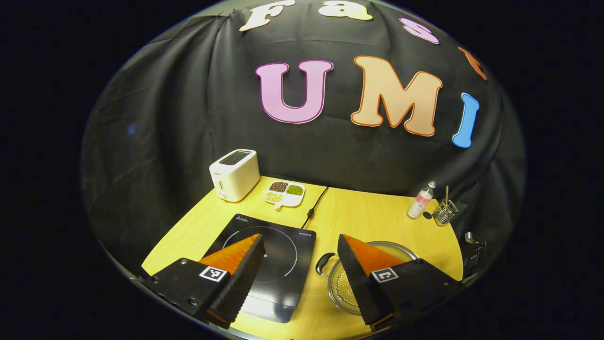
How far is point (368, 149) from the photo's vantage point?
0.523 meters

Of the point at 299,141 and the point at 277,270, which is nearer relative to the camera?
the point at 277,270

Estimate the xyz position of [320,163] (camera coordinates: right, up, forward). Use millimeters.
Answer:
(73, 42, 621)

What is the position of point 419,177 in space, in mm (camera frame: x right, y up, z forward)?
(504, -25, 505)

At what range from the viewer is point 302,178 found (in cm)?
68.7

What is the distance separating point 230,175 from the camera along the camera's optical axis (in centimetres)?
48.6

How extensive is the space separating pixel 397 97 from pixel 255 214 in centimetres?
67.5

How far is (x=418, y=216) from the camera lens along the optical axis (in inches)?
16.75

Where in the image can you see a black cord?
(312, 210)

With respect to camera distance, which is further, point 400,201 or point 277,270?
point 400,201

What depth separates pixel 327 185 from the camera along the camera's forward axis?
0.670 m

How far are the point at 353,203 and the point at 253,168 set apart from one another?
1.463 feet

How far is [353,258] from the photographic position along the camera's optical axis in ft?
0.342

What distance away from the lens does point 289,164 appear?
66.7 centimetres

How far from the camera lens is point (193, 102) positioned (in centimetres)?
52.2

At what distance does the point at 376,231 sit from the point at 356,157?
0.320 meters

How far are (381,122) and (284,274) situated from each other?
584 millimetres

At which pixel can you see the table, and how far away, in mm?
[373,207], 534 mm
